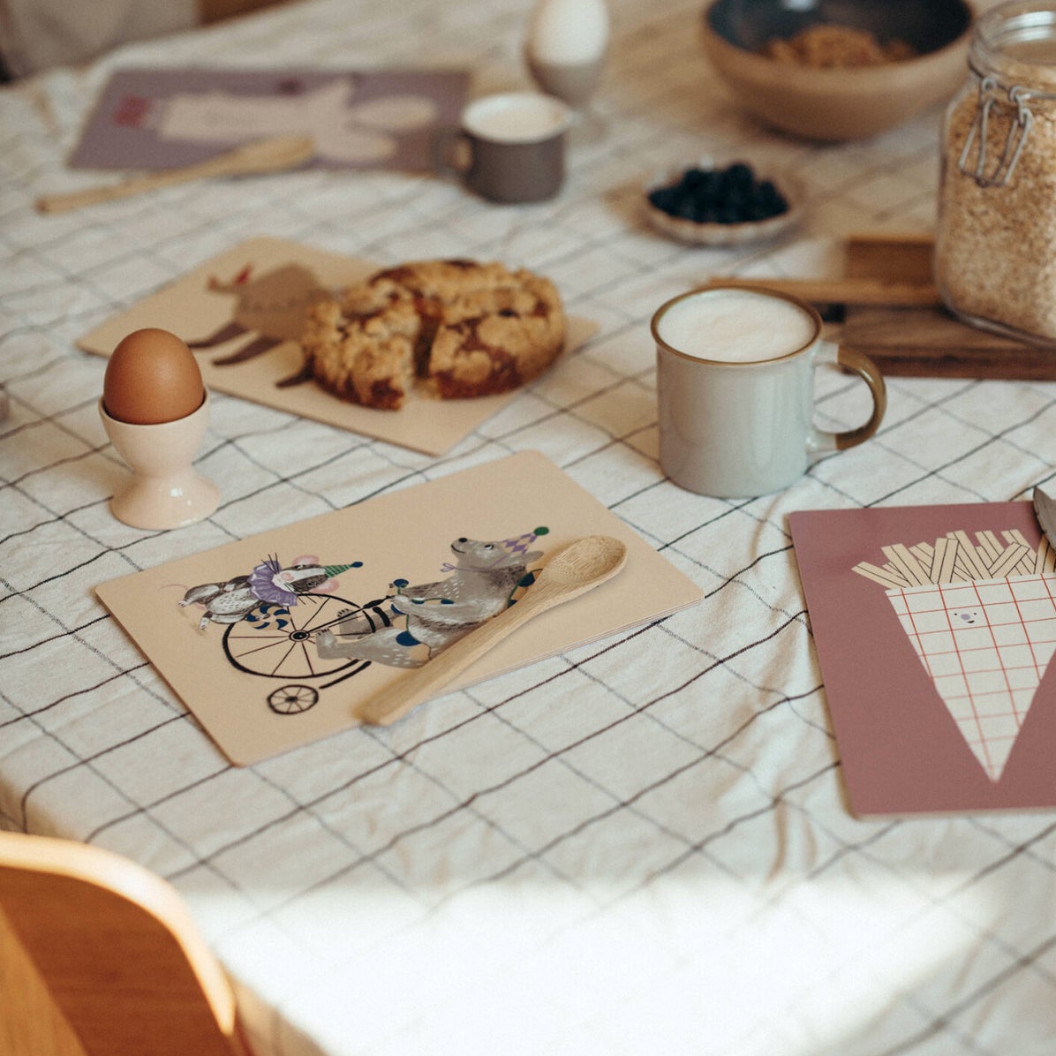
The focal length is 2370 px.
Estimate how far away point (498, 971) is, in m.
0.860
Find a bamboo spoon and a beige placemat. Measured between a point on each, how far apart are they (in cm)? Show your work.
Bamboo spoon: pixel (196, 173), depth ≈ 136.2 cm
Beige placemat: pixel (358, 573), depth ≈ 103.2 cm
Gap in the image plane ≈ 24.8 cm
Depth gap = 136.2 − 103.2 = 33.0 cm
Distance = √(gap in the image plane² + depth gap²) = √(24.8² + 33.0²) = 41.3 cm
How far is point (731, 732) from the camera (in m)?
0.949
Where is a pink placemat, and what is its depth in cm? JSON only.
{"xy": [982, 665], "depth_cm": 97.2}
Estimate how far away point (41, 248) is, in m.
1.303
